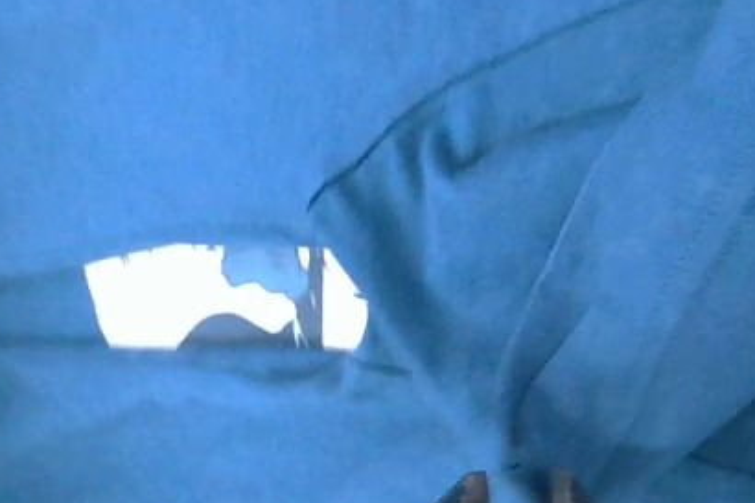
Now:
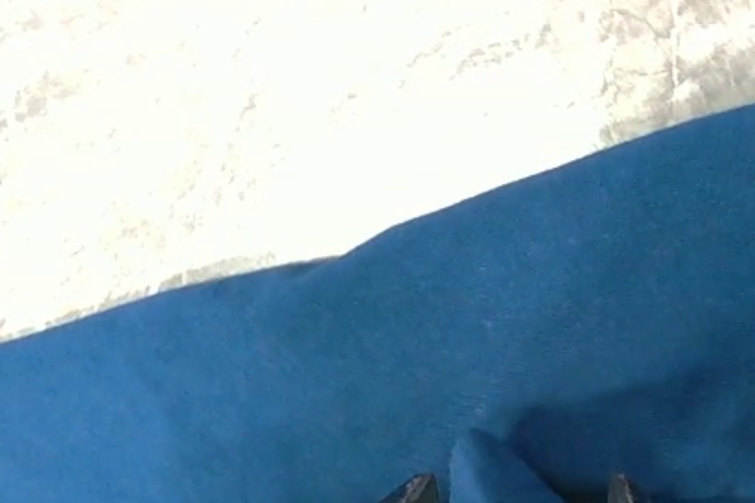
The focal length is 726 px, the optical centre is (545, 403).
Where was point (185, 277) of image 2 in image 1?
out of view
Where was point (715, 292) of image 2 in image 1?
out of view
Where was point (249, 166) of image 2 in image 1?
out of view
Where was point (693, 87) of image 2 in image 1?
out of view
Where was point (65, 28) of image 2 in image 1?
out of view
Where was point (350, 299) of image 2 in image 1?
out of view
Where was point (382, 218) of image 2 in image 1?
out of view
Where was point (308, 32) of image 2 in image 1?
out of view
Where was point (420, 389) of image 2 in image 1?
out of view
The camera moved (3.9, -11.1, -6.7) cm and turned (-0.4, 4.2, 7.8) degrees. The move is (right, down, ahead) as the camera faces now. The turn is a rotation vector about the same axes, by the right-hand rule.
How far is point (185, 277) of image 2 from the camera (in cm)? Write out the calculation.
Same point in image 1: out of view, so can't triangulate
Estimated depth ≈ 21.4 cm
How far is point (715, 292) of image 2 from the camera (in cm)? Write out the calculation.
Same point in image 1: out of view, so can't triangulate
Estimated depth ≈ 15.0 cm
